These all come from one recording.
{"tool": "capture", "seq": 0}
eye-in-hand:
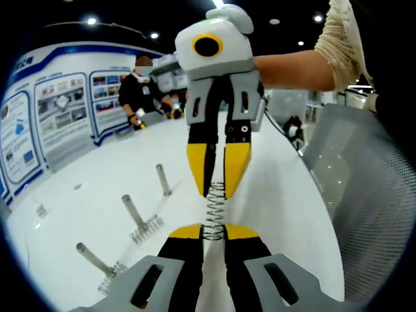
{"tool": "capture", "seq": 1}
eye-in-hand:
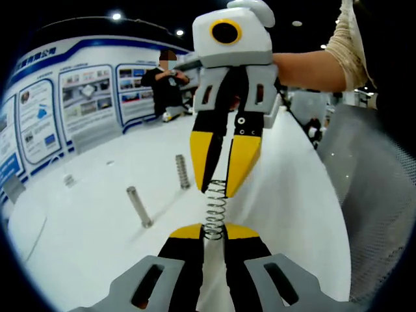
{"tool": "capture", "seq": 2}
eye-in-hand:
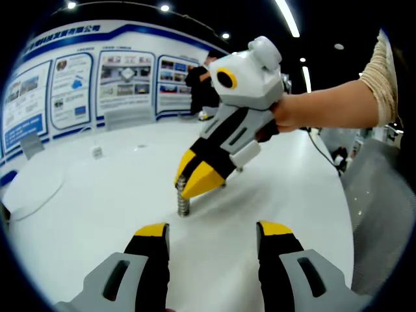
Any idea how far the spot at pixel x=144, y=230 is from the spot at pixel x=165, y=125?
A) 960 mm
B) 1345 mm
A)
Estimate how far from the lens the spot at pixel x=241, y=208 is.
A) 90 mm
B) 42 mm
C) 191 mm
C)
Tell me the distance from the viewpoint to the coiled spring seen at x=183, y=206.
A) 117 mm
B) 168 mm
B)
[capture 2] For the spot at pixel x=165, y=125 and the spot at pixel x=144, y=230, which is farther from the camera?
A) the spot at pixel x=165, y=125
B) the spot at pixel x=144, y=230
A)
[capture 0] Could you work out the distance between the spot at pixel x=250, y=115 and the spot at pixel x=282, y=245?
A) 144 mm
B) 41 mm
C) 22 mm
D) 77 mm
A)
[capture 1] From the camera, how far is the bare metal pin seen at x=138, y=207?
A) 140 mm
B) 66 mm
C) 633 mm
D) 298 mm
A)
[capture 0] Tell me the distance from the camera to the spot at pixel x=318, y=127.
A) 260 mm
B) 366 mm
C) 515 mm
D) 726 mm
A)
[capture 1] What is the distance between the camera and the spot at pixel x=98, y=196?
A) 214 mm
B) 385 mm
A)
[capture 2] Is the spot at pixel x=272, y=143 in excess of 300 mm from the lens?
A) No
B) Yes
B)
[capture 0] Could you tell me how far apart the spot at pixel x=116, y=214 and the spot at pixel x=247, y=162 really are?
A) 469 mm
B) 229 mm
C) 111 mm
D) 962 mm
B)
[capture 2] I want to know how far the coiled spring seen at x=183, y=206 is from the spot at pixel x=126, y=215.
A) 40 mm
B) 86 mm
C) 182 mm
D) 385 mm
B)
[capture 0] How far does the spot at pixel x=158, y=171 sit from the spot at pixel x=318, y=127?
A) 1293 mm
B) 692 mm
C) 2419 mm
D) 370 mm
D)
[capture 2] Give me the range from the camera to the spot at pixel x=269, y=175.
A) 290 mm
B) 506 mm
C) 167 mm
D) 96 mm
A)
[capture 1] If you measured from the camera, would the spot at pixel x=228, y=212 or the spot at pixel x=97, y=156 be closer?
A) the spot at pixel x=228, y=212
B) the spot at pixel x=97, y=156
A)
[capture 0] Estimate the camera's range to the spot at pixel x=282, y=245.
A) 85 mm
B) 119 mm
B)
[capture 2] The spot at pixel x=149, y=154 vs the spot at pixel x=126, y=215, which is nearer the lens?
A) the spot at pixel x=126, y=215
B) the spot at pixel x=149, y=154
A)
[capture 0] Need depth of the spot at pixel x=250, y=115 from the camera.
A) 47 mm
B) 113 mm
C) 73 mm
B)
